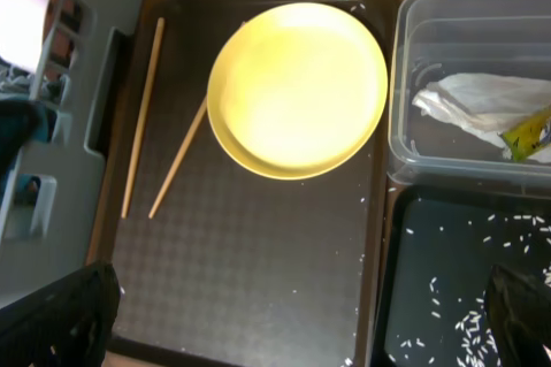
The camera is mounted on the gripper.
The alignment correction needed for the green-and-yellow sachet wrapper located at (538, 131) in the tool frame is 0.192 m right and 0.033 m down.
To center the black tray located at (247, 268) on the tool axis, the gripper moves 0.050 m left and 0.182 m down.
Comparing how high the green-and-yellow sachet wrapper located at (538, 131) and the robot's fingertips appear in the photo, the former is higher.
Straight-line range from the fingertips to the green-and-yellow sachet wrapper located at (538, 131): 0.285 m.
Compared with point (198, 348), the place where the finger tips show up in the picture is higher.
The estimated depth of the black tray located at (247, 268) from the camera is 0.370 m.
